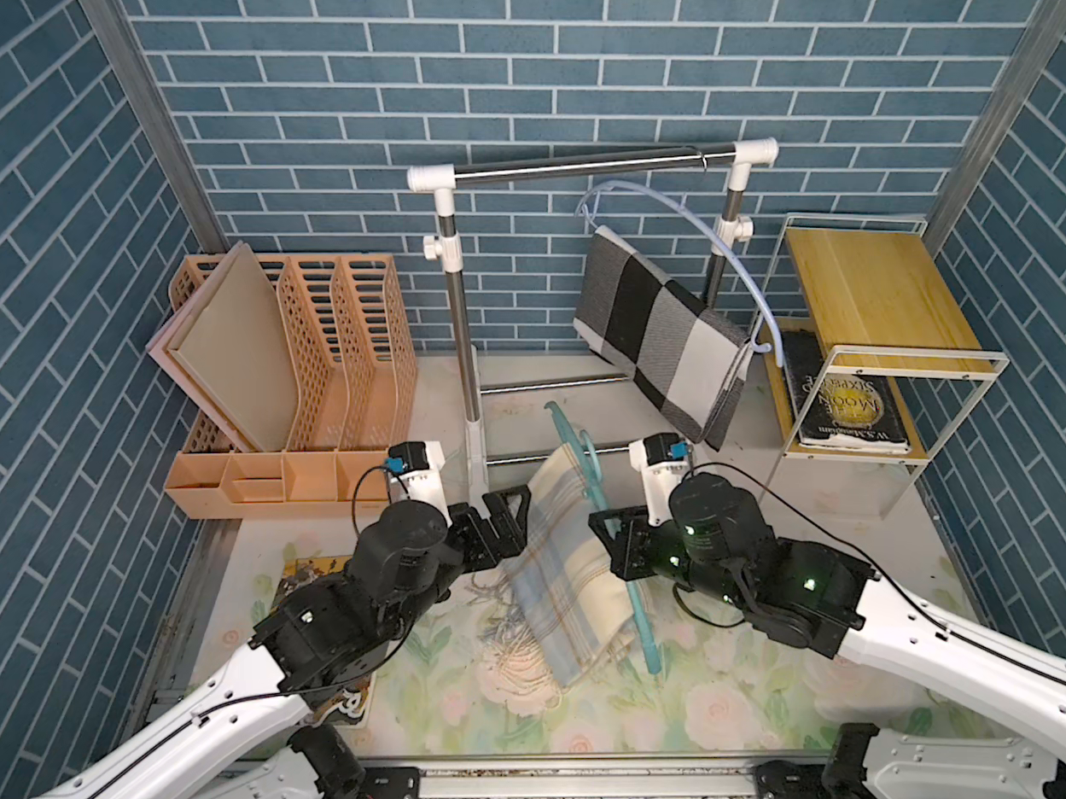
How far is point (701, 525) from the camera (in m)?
0.52
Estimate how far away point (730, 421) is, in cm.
94.3
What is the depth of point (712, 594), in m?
0.57
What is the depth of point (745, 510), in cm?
51.4
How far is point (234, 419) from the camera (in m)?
0.92
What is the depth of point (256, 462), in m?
0.98
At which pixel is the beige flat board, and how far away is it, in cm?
(237, 360), 100.5 cm
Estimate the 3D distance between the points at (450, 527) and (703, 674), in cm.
45.9
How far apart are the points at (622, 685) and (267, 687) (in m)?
0.52
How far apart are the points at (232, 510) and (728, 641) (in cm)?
77.2
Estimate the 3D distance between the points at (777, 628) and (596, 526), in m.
0.24
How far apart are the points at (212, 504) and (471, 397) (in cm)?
42.5
